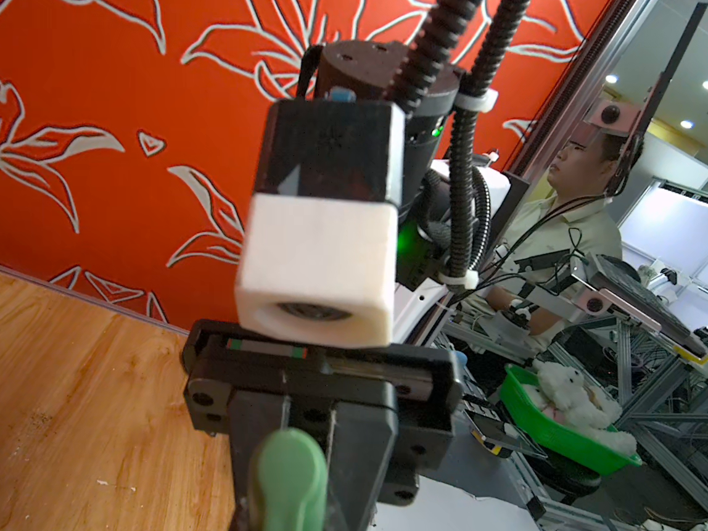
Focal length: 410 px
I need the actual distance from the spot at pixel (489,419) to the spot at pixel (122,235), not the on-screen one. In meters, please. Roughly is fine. 0.79 m
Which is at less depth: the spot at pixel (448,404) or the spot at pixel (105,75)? the spot at pixel (448,404)
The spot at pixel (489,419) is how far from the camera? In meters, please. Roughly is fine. 0.90 m
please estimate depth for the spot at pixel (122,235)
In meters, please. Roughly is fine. 0.67 m
